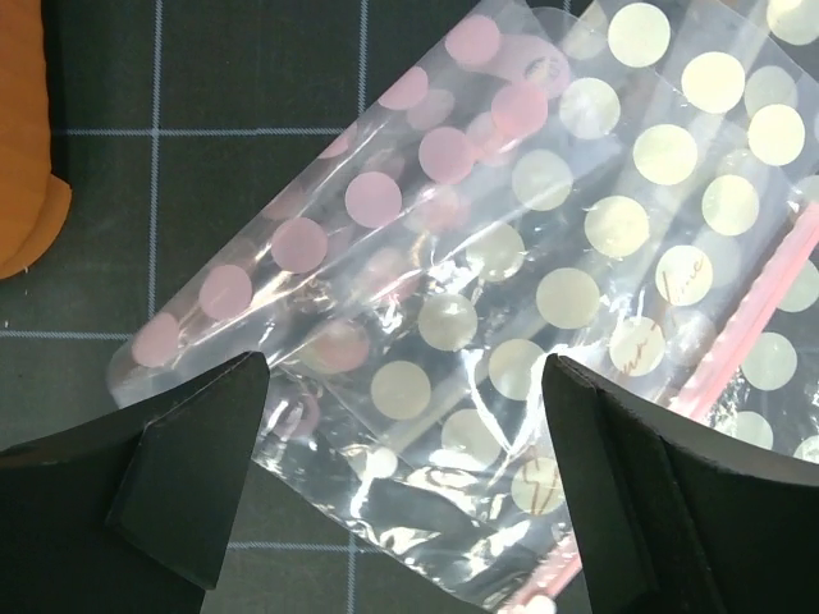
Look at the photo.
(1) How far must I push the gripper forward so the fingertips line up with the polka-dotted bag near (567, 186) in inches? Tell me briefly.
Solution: The polka-dotted bag near (567, 186) is 4.5 inches ahead.
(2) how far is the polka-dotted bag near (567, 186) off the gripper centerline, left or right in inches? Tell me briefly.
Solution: Roughly 3.0 inches right for the polka-dotted bag near (567, 186).
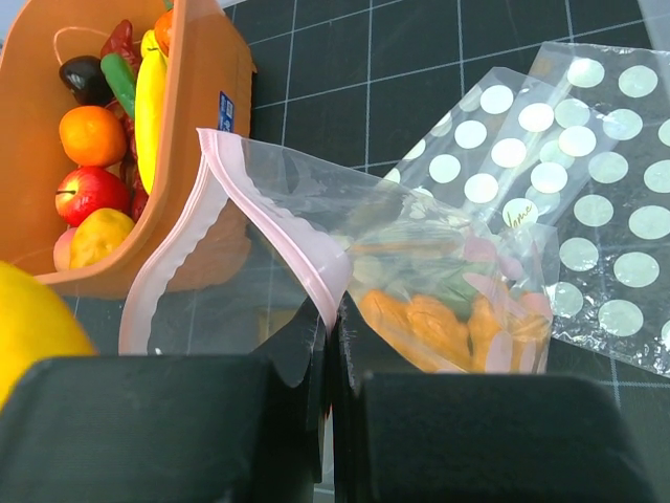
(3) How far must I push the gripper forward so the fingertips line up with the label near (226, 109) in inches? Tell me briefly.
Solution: The label near (226, 109) is 12.5 inches ahead.
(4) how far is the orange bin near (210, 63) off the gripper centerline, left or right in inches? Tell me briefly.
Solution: Roughly 5.0 inches left for the orange bin near (210, 63).
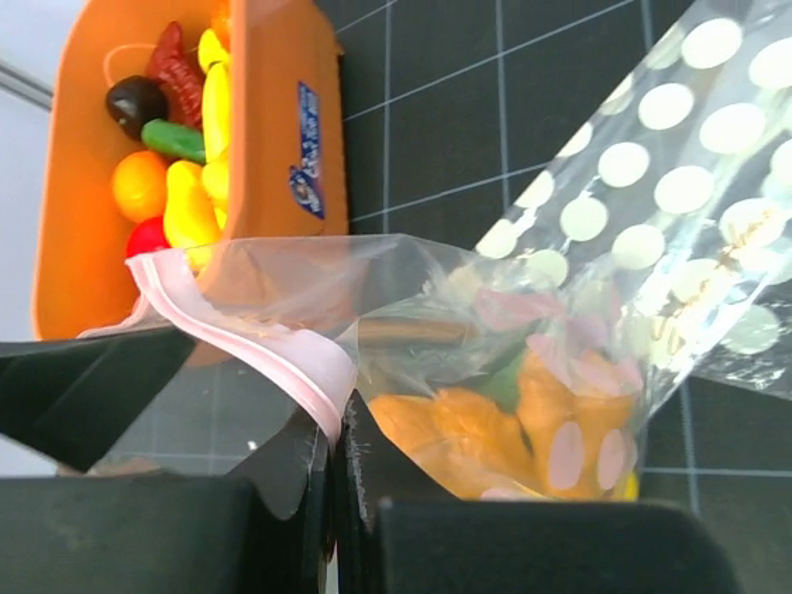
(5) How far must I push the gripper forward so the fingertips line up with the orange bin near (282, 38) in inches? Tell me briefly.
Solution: The orange bin near (282, 38) is 14.9 inches ahead.
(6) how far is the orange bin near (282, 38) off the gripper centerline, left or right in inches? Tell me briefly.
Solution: Roughly 1.9 inches left for the orange bin near (282, 38).
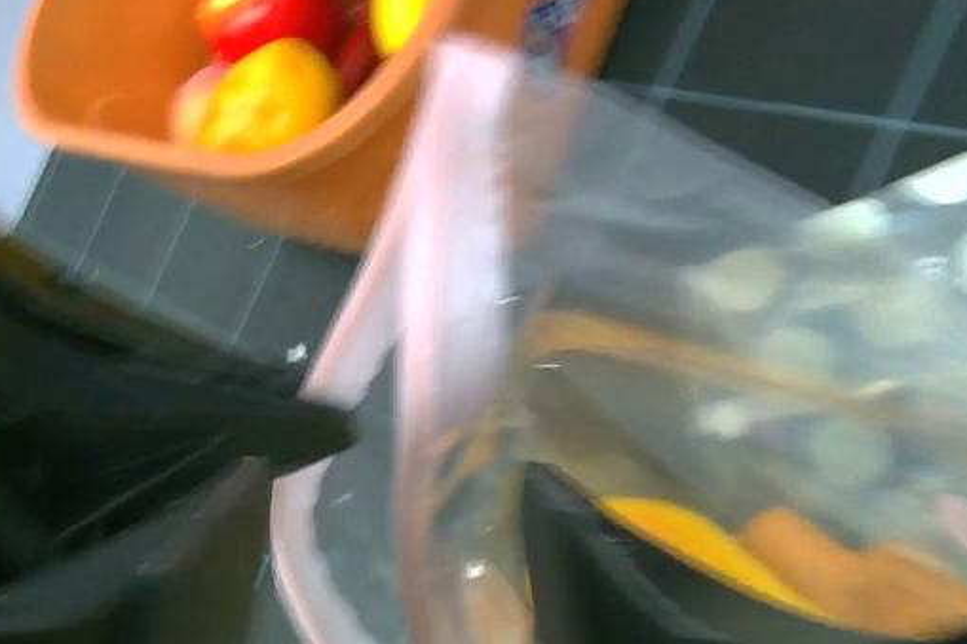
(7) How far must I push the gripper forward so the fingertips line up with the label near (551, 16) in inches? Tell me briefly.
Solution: The label near (551, 16) is 9.6 inches ahead.
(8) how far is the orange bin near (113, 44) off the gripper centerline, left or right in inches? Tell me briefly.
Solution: Roughly 6.6 inches left for the orange bin near (113, 44).
